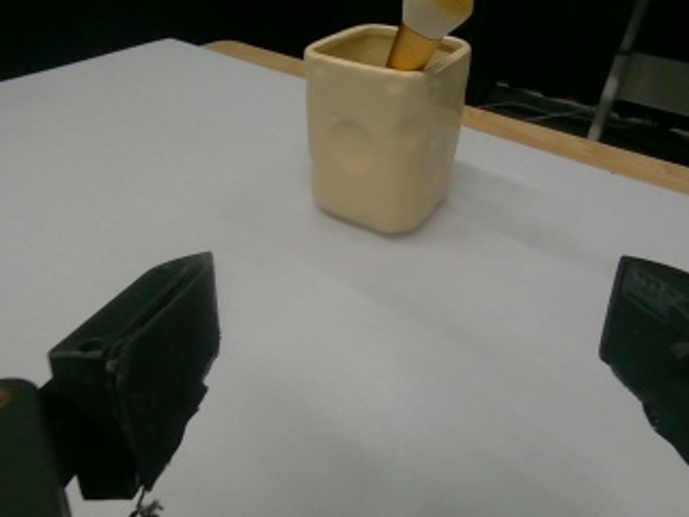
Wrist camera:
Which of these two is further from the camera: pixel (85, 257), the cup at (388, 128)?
Pixel (85, 257).

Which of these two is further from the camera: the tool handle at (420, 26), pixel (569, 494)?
The tool handle at (420, 26).

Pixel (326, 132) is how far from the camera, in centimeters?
~28 centimeters.

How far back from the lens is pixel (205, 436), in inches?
~8 inches.

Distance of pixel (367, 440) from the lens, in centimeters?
~20 centimeters.

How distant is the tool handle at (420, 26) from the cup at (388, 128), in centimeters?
~6 centimeters.

